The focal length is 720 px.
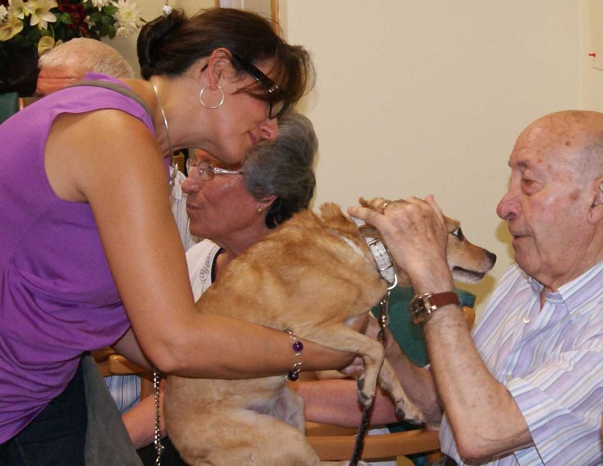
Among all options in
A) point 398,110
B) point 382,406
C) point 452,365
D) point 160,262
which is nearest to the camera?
point 160,262

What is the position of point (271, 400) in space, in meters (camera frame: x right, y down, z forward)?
(-0.08, 0.42, 1.80)

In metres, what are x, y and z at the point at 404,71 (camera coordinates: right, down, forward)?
(0.39, -0.62, 2.74)

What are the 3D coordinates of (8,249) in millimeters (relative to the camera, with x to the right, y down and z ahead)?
(-496, 29, 1213)

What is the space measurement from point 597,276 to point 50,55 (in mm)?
2221

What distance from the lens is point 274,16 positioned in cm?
275

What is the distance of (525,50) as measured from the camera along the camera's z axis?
9.04ft

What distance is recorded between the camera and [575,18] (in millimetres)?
2721

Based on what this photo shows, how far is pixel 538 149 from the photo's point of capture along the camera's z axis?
1.54m

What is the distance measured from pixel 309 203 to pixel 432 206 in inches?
28.1

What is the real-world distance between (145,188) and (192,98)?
1.17 ft

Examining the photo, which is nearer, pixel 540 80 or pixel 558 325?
pixel 558 325

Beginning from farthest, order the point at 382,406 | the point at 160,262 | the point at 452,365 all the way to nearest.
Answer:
the point at 382,406 → the point at 452,365 → the point at 160,262

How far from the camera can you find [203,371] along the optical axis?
4.19ft

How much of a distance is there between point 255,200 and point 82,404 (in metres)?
0.88

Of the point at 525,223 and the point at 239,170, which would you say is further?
the point at 239,170

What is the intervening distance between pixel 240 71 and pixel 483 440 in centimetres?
87

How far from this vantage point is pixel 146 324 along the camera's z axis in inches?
46.1

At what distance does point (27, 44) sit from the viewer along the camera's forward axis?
356 cm

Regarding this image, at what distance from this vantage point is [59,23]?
3.59 m

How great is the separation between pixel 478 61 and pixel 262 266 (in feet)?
4.65

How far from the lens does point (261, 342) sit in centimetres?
136
